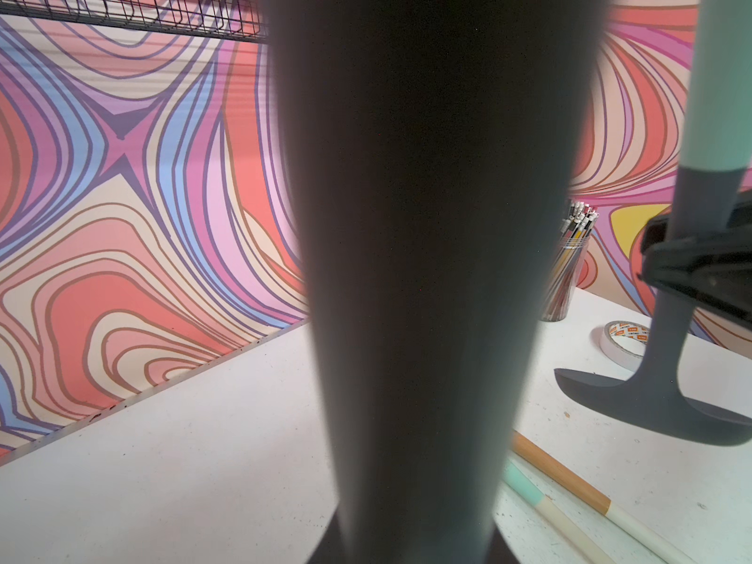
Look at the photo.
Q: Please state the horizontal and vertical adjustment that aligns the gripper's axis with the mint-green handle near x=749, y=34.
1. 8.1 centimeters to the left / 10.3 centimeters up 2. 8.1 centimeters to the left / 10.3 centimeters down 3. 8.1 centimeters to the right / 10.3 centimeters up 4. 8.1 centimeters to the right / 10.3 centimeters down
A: 3.
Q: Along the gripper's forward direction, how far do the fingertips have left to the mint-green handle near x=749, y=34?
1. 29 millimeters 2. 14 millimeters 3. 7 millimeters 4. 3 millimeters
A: 1.
